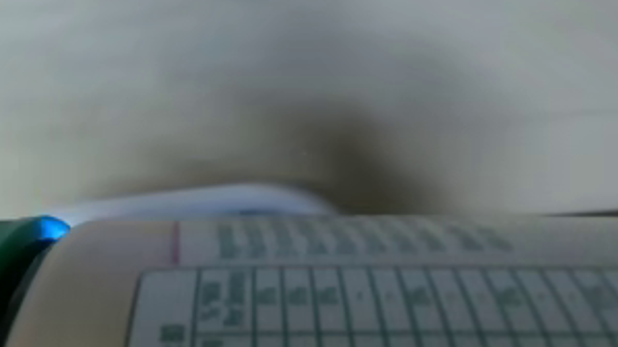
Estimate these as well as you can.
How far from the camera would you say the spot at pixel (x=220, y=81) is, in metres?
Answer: 0.165 metres.
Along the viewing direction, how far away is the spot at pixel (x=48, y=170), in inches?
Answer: 7.2 inches.
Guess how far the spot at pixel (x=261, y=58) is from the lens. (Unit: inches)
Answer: 6.3 inches.
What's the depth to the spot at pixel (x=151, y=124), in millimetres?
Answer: 174 millimetres.
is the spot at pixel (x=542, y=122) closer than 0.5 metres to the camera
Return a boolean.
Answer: True
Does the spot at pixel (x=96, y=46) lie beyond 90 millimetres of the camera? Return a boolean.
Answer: True
